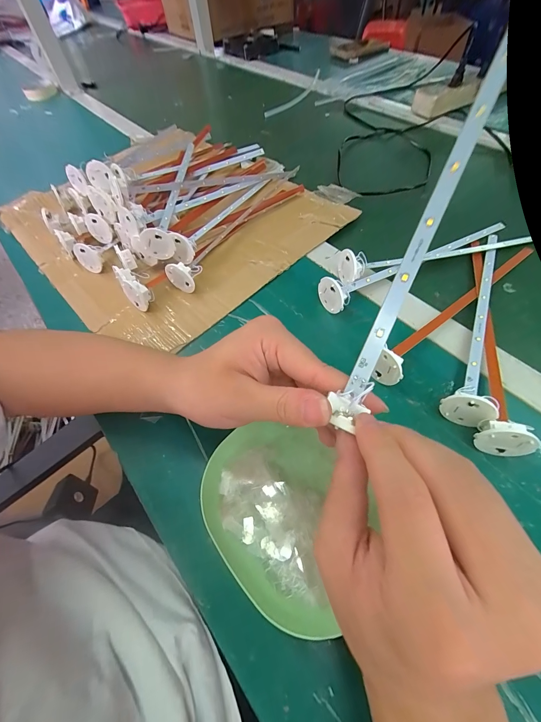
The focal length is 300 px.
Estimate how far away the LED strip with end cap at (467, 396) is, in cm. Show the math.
Opposite edges: (476, 246), (477, 427)
Actual size ≈ 18.7 cm
Size in the image = √((477 - 476)² + (427 - 246)²) = 181 px
Depth = focal length · actual size / size in the image = 300 · 18.7 / 181 = 31.0 cm
